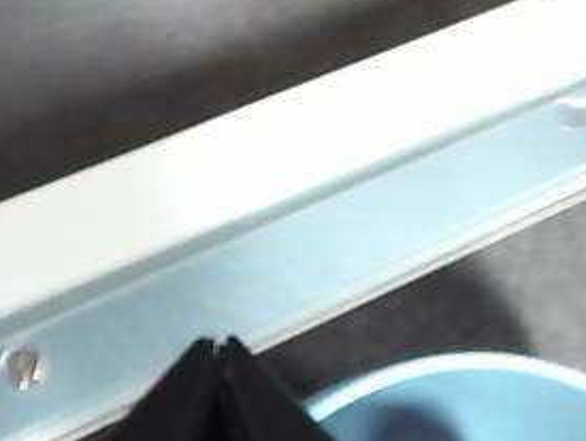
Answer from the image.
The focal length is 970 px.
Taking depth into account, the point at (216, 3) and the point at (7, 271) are 3in apart.
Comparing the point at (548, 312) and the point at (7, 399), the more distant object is the point at (548, 312).
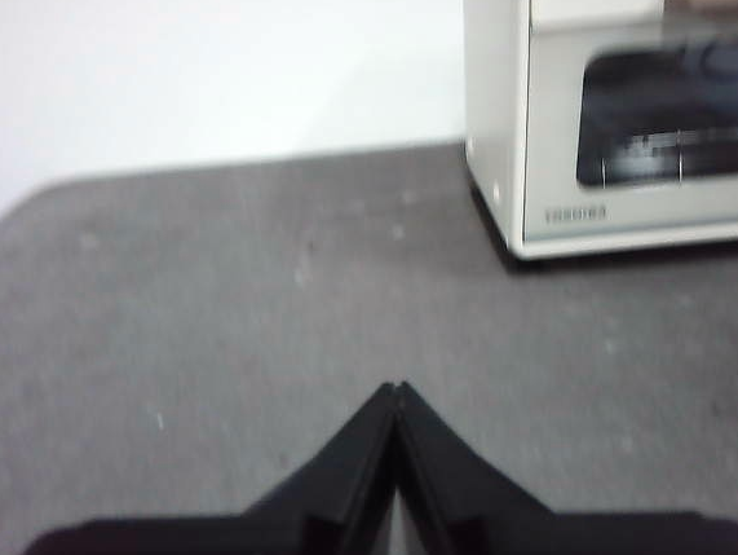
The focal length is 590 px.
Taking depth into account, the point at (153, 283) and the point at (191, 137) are 12in apart.
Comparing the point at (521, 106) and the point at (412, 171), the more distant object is the point at (412, 171).
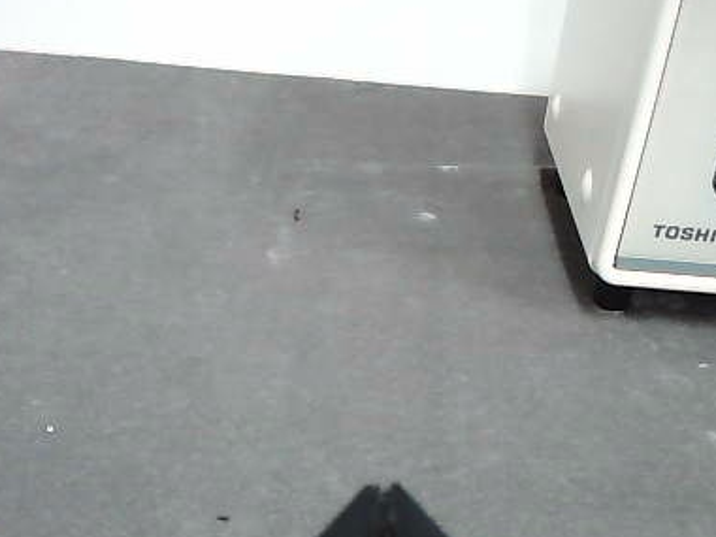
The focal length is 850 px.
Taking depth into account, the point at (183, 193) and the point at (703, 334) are 11in apart.
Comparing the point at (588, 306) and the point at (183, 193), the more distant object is the point at (183, 193).
